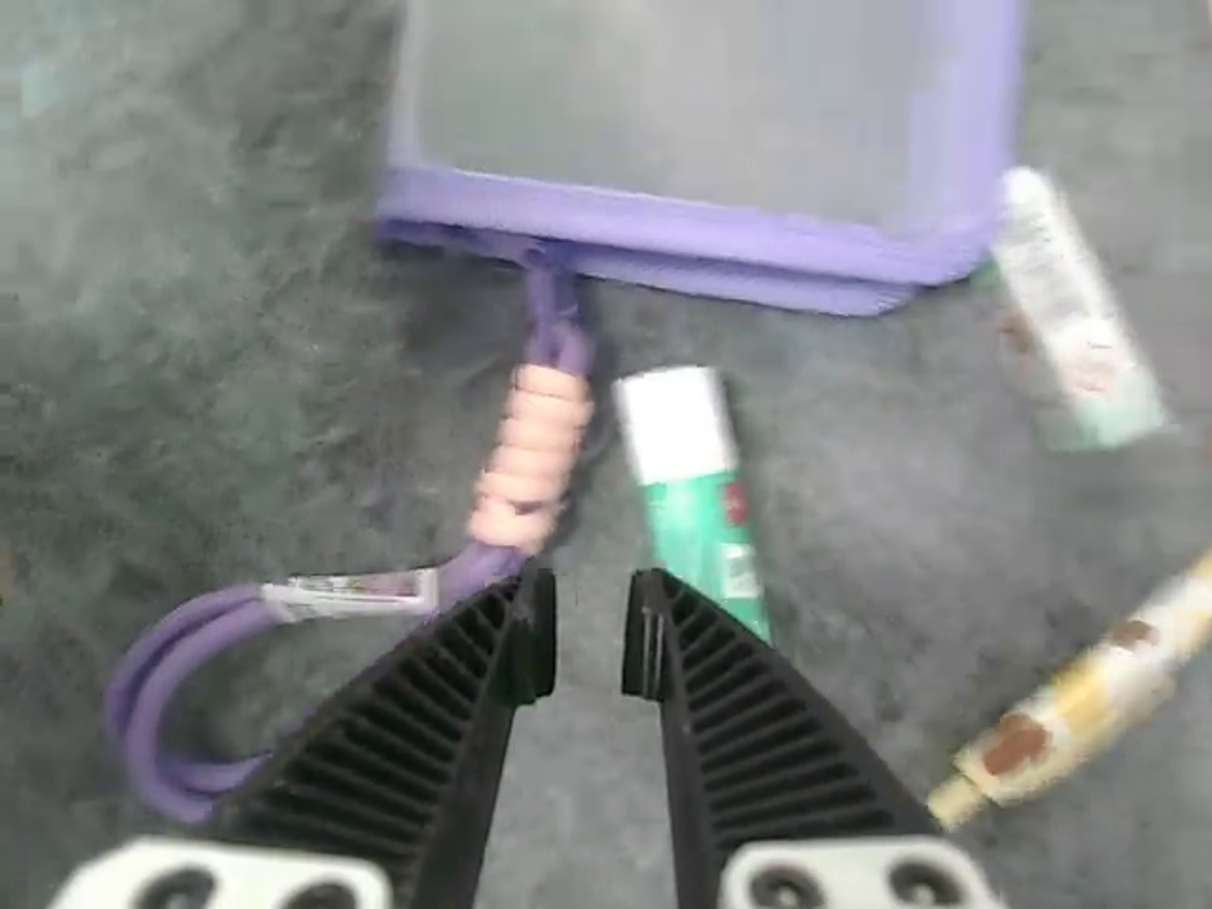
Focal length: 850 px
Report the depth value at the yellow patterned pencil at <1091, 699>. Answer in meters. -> Roughly 0.179 meters
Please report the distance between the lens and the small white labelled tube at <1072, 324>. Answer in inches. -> Roughly 6.9 inches
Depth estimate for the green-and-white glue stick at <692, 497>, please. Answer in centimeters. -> Roughly 16.8 centimeters
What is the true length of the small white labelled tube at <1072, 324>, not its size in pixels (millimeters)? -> Roughly 54 millimeters
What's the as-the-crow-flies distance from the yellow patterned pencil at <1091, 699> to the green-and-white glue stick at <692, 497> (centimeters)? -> Roughly 9.5 centimeters
